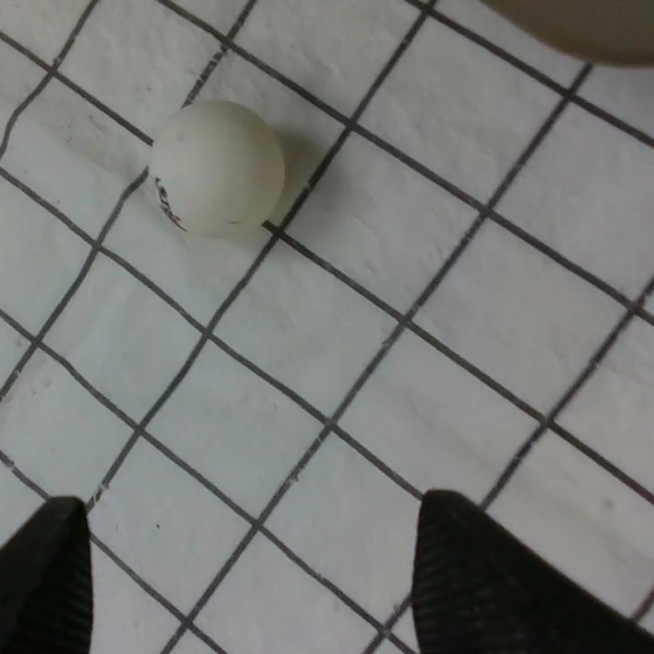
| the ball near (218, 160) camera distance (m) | 0.23 |
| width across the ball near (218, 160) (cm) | 4 |
